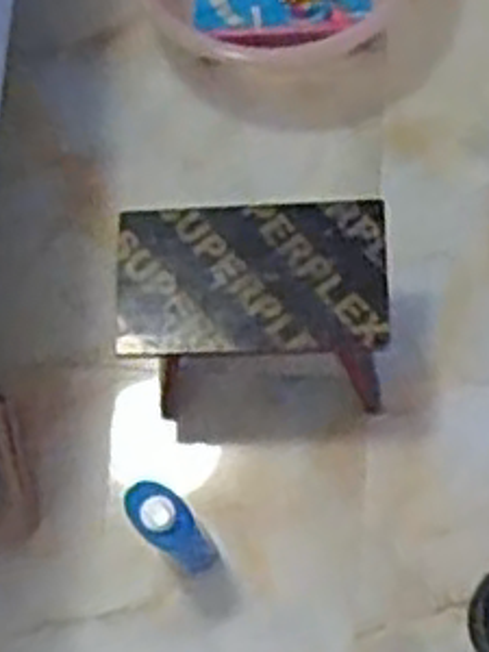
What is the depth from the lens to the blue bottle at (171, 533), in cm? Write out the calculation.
Edges: (131, 486), (212, 567)
Physical size across the view ≈ 11.5 cm
Size in the image = √((212 - 131)² + (567 - 486)²) = 115 px
Focal length ≈ 1240 px
Depth = focal length × physical size / size in the image = 1240 × 11.5 / 115 = 124.0 cm
